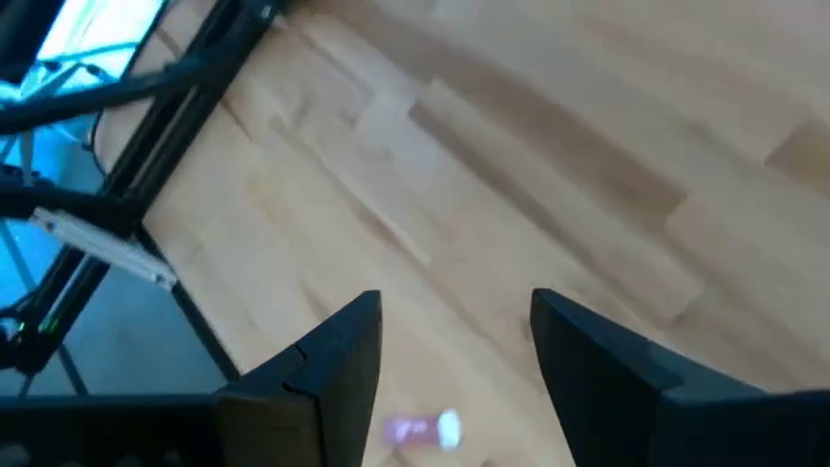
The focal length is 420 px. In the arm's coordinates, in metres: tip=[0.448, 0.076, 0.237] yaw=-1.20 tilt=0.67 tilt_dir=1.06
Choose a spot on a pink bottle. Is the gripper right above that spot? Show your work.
Pink bottle: at (433, 430)
Going straight down, the gripper lands at: (577, 297)
Gap right in the picture ≈ -0.120 m
Gap up in the picture ≈ -0.112 m
Picture right, in the arm's axes = (cos(yaw), sin(yaw)) = (cos(-1.20), sin(-1.20)) = (0.362, -0.932)
Picture up, in the arm's axes = (-sin(yaw), cos(yaw)) = (0.932, 0.362)
Move = gap right · picture right + gap up · picture up = -0.120 · (0.362, -0.932) + (-0.112) · (0.932, 0.362) = (-0.148, 0.071) m
Target = tip + move = (0.448, 0.076) + (-0.148, 0.071) = (0.300, 0.147) m
Length of the move = √((-0.148)² + 0.071²) = 0.164 m
Lined up (within 0.02 m)? 0.164 ≥ 0.02, so no
